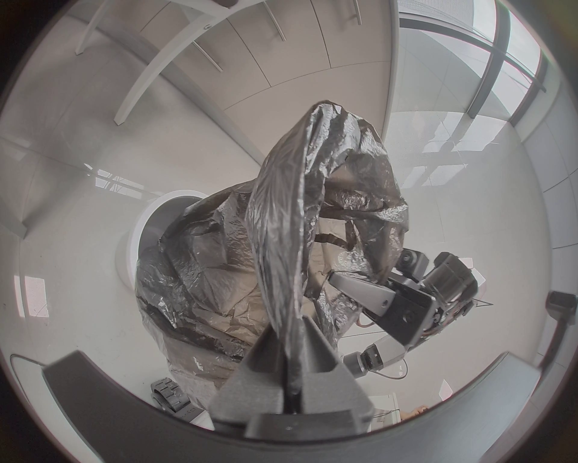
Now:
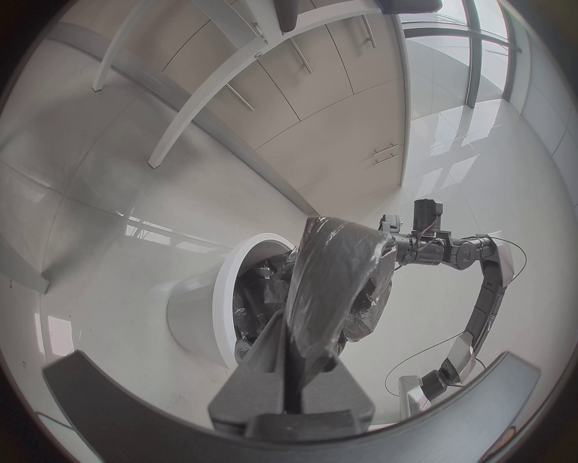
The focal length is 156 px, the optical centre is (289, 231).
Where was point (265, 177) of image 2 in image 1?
[234, 138]
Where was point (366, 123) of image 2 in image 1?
[342, 100]
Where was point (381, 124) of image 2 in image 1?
[358, 105]
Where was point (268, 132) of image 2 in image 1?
[238, 94]
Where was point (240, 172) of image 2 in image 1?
[207, 131]
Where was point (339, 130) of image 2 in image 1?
[312, 102]
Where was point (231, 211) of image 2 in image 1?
[188, 169]
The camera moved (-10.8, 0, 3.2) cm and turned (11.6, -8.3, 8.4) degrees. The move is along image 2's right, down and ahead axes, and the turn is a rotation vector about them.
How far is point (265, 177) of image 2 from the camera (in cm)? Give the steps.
Match in image 1: (234, 138)
Lens distortion: too large to triangulate
Estimated depth ~ 84.4 cm
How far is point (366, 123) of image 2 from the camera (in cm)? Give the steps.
Match in image 1: (342, 100)
Lens distortion: too large to triangulate
Estimated depth ~ 53.8 cm
